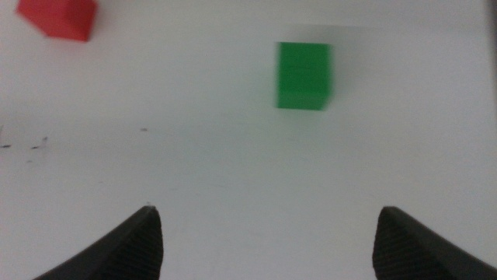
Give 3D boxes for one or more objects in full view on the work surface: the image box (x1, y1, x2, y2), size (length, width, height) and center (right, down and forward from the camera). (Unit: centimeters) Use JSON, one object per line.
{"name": "green cube", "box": [277, 42, 332, 110], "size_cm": [5.5, 4.9, 4.5], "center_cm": [5.3, -5.9, 34.6]}

